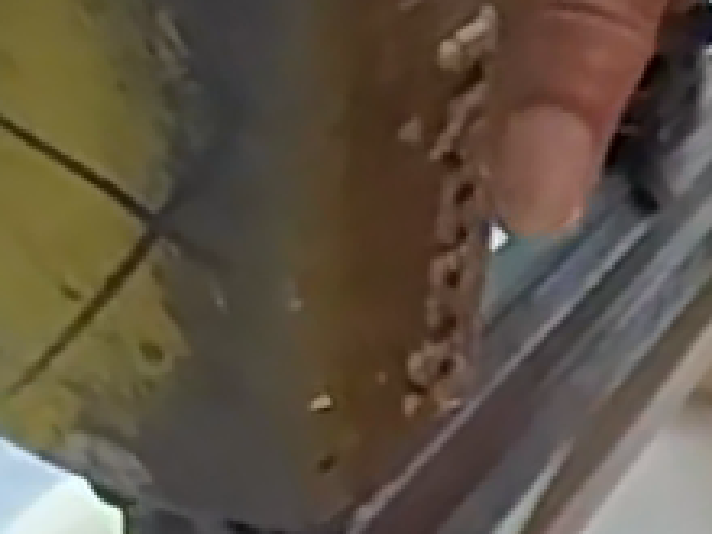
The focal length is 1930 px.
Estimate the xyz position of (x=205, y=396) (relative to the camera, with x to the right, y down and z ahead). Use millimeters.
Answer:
(-16, 14, 206)

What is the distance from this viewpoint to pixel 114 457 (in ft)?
0.710

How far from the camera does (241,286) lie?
19.7 cm

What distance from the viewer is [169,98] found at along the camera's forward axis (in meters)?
0.188

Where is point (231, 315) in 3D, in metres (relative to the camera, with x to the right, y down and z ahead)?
(-0.013, 0.005, 0.199)

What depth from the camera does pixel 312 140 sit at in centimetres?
18.6

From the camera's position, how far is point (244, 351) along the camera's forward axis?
20.1 cm

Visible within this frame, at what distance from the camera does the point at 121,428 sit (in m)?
0.213

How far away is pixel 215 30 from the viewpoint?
183mm

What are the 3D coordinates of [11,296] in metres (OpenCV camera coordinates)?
(-0.038, 0.003, 0.212)

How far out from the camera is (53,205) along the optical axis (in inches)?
7.93

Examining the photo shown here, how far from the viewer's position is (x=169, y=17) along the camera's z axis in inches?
7.24

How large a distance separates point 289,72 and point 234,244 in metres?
0.021
